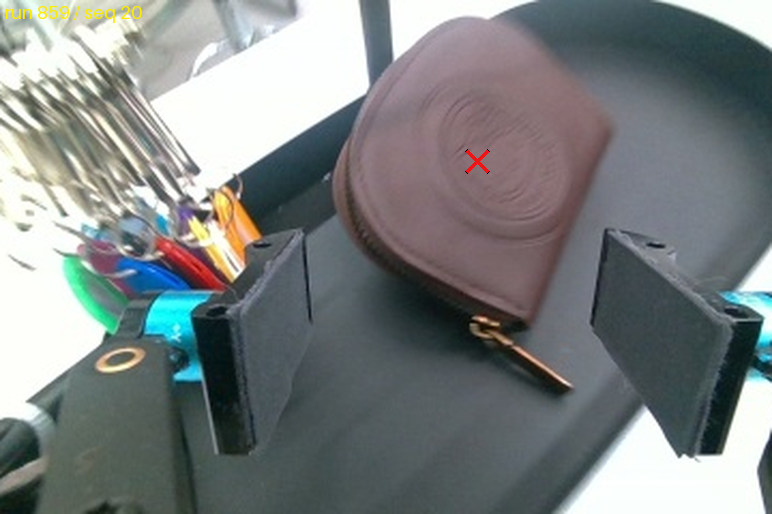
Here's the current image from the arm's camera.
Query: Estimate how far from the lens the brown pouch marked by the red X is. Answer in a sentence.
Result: The depth of the brown pouch marked by the red X is 15.5 centimeters.
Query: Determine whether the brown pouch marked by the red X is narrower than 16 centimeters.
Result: Yes
